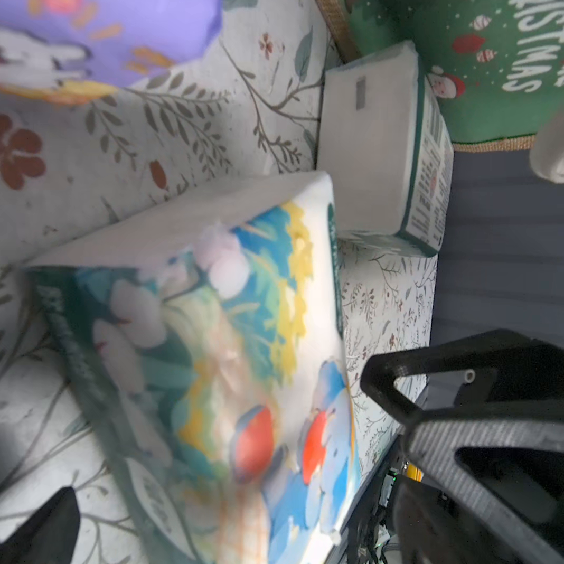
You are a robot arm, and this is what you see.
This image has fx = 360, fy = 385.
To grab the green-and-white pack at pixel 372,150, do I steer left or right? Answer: Right
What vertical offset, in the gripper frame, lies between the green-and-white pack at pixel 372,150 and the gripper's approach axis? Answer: Up 6.9 cm
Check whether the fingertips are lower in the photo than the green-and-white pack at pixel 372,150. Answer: Yes
